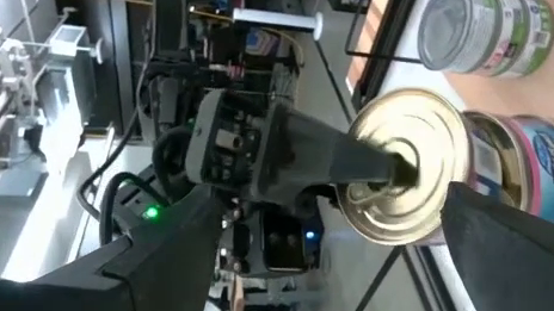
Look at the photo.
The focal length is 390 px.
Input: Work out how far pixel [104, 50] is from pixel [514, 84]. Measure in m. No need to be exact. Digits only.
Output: 5.32
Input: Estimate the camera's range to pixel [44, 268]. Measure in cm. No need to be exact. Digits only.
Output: 443
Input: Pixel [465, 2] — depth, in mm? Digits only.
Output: 338
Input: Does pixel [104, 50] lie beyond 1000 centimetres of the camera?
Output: No.
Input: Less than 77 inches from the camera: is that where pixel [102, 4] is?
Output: No.
